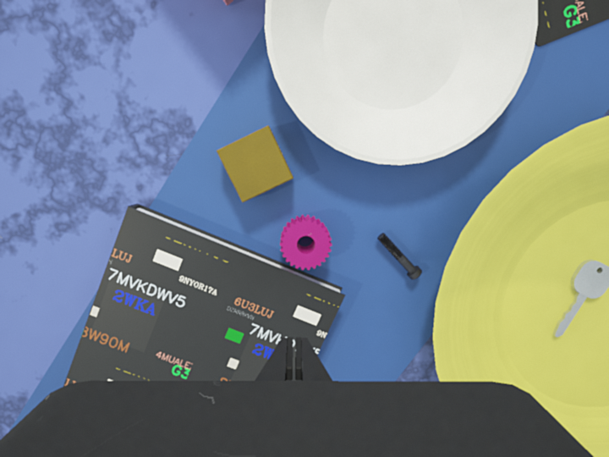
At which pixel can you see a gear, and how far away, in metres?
(306, 252), 0.228 metres

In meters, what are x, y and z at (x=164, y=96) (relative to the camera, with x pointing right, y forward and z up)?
(-0.084, 0.226, 0.079)

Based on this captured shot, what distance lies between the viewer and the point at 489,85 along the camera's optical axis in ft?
0.705

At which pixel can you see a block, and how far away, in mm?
(255,163), 214 mm

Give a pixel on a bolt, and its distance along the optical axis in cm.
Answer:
(400, 257), 23.9 cm

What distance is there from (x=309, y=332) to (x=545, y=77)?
0.213 metres

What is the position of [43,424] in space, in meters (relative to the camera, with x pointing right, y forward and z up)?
(-0.048, 0.069, -0.036)

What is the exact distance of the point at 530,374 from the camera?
0.260 m

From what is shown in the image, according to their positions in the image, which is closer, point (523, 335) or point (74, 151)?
point (74, 151)

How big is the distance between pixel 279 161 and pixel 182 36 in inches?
3.69

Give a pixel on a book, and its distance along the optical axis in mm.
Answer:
(194, 307), 233 mm

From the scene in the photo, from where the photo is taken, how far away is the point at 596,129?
21.3 cm

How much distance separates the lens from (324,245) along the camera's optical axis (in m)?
0.224

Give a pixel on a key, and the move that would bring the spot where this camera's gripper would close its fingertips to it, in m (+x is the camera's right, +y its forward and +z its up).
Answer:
(584,289), offset (0.188, 0.085, 0.009)

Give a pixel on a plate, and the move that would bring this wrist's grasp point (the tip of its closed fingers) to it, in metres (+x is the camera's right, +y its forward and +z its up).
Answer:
[399, 70], offset (0.060, 0.061, 0.142)

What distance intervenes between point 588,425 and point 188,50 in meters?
0.363

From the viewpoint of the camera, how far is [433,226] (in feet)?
0.800

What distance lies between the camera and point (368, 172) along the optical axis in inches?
9.30

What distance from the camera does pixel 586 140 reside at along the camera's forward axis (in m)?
0.216

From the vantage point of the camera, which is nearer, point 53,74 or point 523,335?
point 53,74

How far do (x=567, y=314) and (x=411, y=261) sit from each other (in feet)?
0.362

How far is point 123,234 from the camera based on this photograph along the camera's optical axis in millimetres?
224
